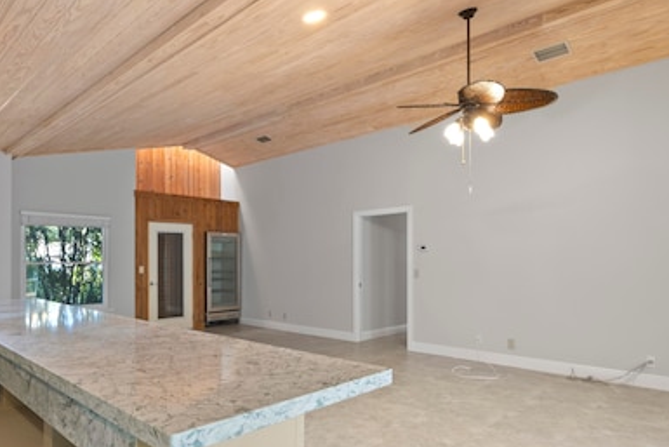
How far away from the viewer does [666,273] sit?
4.66 m

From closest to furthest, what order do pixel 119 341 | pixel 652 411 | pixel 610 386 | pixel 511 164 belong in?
1. pixel 119 341
2. pixel 652 411
3. pixel 610 386
4. pixel 511 164

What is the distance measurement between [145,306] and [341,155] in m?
4.05

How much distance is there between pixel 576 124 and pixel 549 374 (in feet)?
8.87

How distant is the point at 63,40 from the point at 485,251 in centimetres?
486

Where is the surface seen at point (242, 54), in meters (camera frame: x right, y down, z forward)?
(-0.73, -1.28, 3.66)

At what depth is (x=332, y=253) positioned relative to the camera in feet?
24.3

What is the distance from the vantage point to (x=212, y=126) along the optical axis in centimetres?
647

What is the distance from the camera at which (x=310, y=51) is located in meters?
3.93

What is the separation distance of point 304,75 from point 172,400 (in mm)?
4309

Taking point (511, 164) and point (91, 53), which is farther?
point (511, 164)

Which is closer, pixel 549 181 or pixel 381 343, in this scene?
pixel 549 181

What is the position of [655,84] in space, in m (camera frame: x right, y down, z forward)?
(3.06, -1.30, 4.87)

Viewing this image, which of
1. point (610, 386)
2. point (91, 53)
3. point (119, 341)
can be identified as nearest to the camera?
point (119, 341)

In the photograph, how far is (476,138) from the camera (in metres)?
5.94

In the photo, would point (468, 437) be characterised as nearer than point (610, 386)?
Yes

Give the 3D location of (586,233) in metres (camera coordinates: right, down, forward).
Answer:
(2.62, 0.14, 5.10)

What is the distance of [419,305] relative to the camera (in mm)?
6305

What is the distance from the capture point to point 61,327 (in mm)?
1447

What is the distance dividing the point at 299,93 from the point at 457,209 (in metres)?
2.45

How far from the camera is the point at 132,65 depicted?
3254 mm

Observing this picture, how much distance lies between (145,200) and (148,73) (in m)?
4.50

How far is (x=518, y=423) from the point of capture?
3543 millimetres
